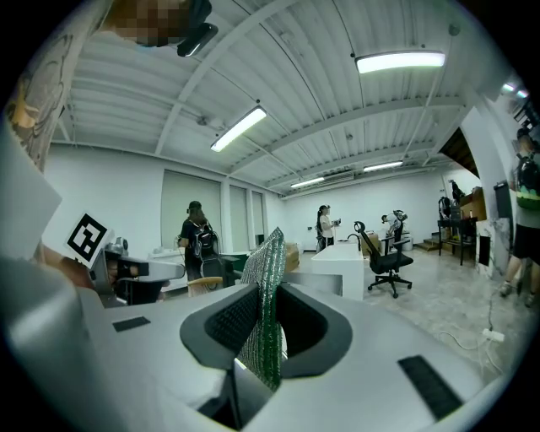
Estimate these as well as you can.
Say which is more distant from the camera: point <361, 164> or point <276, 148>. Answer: Point <361, 164>
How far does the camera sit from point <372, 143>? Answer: About 2.41 meters
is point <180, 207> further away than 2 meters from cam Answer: Yes
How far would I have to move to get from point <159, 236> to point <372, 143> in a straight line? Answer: About 5.25 meters
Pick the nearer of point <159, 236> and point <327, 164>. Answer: Point <159, 236>
